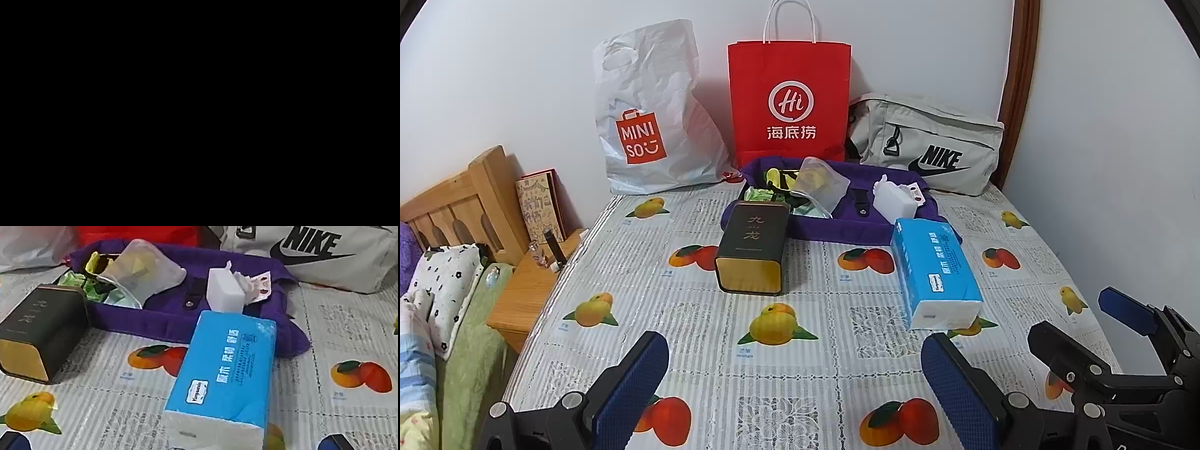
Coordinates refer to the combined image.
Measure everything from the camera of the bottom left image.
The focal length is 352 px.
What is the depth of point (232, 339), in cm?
35.8
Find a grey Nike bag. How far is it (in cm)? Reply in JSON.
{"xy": [310, 228], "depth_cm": 51.5}
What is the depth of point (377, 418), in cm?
33.6
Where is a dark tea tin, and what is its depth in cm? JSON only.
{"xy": [39, 339], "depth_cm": 37.0}
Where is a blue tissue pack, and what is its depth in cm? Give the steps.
Position in the image: (225, 385)
Opposite edges: (178, 376), (269, 392)
Span in pixels = √((269 − 178)² + (392 − 376)²) = 92 px
Real span ≈ 8.5 cm
Depth = focal length × real span ÷ span in pixels = 352 × 8.5 ÷ 92 = 32.5 cm
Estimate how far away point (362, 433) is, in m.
0.322
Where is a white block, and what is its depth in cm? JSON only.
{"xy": [225, 291], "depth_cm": 44.0}
